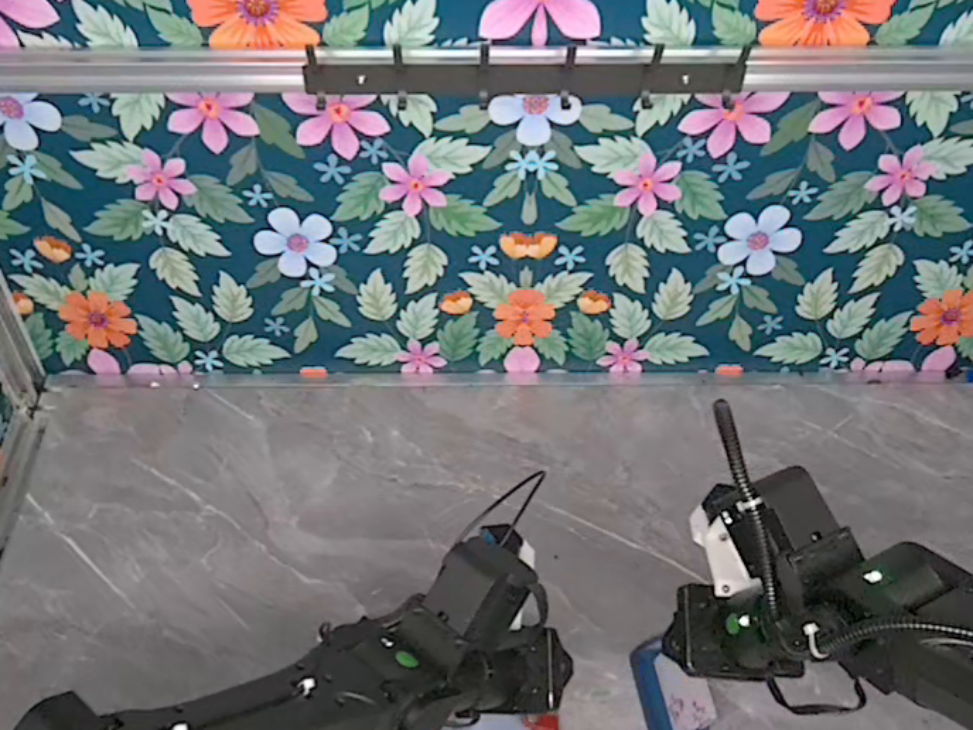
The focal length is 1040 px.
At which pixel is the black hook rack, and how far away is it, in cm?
(318, 79), 93.4 cm
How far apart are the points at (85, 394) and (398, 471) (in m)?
0.400
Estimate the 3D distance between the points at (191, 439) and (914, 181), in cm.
82.8
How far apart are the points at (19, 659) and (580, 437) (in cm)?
63.5
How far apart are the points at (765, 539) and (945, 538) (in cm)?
51.2
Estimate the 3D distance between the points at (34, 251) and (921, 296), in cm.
99.1
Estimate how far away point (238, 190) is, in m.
1.072
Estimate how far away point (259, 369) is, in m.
1.266
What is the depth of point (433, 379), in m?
1.272
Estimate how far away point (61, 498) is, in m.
1.135
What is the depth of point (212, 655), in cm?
101.5
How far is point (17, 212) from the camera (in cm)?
109.2
